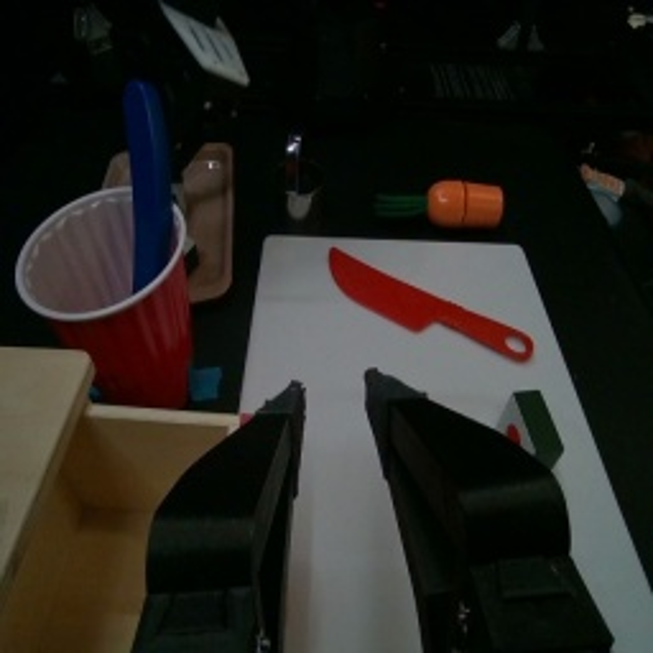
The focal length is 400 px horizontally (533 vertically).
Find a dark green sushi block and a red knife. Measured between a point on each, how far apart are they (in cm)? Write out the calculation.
Dark green sushi block: pixel (536, 422), depth ≈ 24.3 cm
Red knife: pixel (422, 299), depth ≈ 34.0 cm
Gap across the image ≈ 8.0 cm
Depth gap = 34.0 - 24.3 = 9.7 cm
Distance = sqrt(gap across the image^2 + depth gap^2) = sqrt(8.0^2 + 9.7^2) = 12.6 cm
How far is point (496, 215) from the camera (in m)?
0.379
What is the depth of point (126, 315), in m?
0.210
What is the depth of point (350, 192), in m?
0.424
